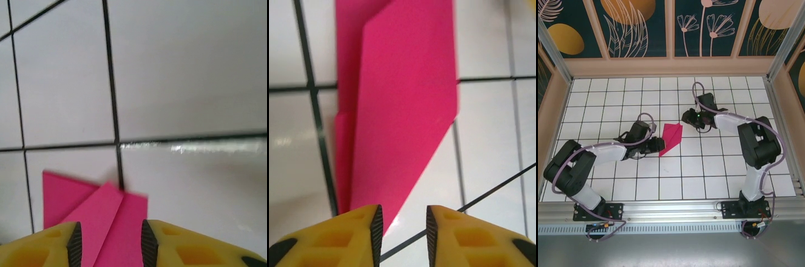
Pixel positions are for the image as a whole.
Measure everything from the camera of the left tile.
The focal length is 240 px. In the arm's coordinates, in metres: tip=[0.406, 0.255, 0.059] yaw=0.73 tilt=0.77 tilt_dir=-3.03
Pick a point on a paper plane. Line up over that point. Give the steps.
Paper plane: at (113, 239)
Going straight down, the gripper lands at: (165, 204)
Offset right in the picture: about -0.036 m
Offset up in the picture: about -0.030 m
Picture right, in the arm's axes = (cos(yaw), sin(yaw)) = (cos(0.73), sin(0.73)) = (0.745, 0.667)
Picture up, in the arm's axes = (-sin(yaw), cos(yaw)) = (-0.667, 0.745)
Move = offset right * picture right + offset up * picture up = -0.036 * (0.745, 0.667) + (-0.030) * (-0.667, 0.745) = (-0.007, -0.046) m
Goal = tip + move = (0.406, 0.255) + (-0.007, -0.046) = (0.399, 0.209) m
Distance to move = sqrt((-0.007)^2 + (-0.046)^2) = 0.047 m
Lined up to begin with (within 0.02 m)? 0.047 >= 0.02, so no
